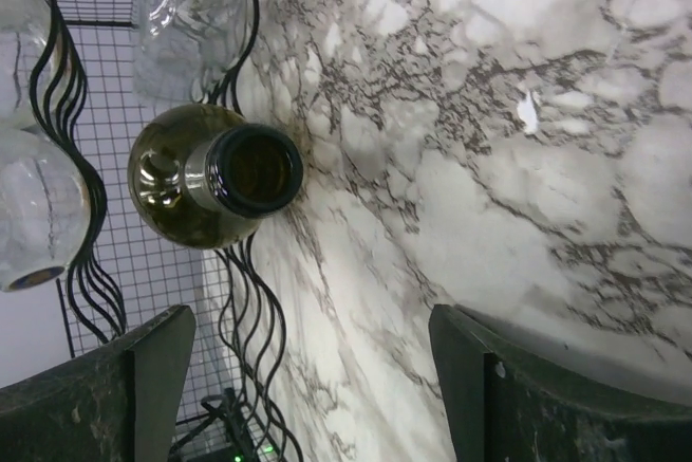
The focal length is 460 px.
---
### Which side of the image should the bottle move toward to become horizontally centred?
right

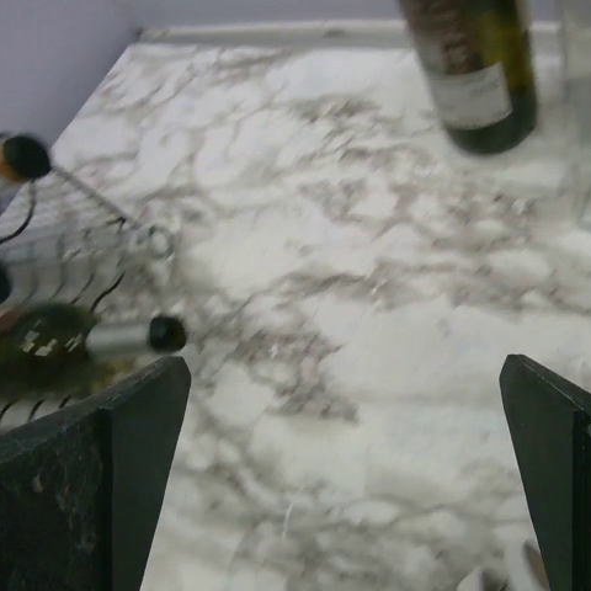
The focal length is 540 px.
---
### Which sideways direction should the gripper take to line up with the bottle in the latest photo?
right

